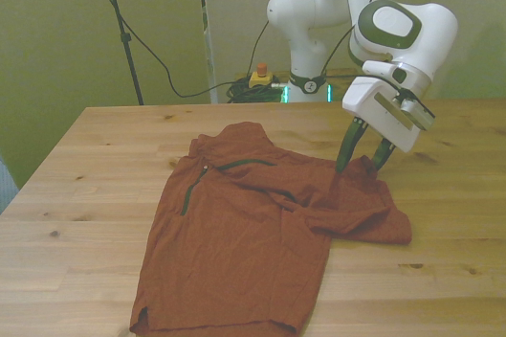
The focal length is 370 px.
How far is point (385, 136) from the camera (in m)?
0.722
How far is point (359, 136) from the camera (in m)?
0.652
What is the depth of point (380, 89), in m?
0.635
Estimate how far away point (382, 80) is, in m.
0.621
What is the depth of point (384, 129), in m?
0.670
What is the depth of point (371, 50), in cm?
69.3
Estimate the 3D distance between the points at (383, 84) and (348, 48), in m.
0.198
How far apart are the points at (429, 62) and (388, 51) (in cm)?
7.2
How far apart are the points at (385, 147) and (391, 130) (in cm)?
4.2
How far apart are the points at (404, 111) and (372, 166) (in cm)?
11.7
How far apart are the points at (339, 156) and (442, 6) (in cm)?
32.3
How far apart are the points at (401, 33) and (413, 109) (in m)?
0.146
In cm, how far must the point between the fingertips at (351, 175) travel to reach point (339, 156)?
5.3
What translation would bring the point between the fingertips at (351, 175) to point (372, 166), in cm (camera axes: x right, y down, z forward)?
4.6, -1.6, 2.2
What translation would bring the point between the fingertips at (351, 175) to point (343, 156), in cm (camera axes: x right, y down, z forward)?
-2.2, -3.8, -3.3
